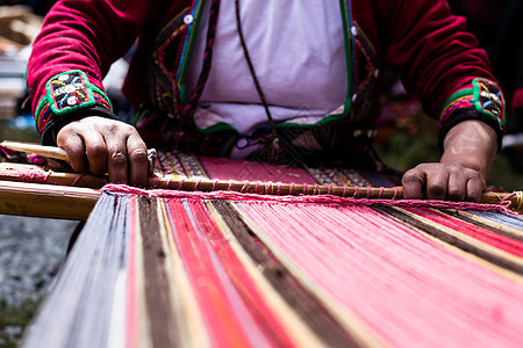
Prompt: Estimate the camera's range to the embroidered cuff at (69, 103).
Response: 65.5 cm

Prompt: How far does the spot at (91, 16) lie from the point of view of this shot?
Response: 75.4 cm

Prompt: I want to know how far the spot at (442, 289) is from the camera.
Response: 46.9 cm

Prompt: closer to camera: the spot at (295, 30) or the spot at (124, 146)?
Response: the spot at (124, 146)

Prompt: What's the straight distance from the spot at (91, 16) over to the embroidered cuff at (69, 103)?
Response: 15.5 cm

Prompt: How long would a straight line from the spot at (442, 289) to the spot at (295, 30) be?
Response: 50.6 cm

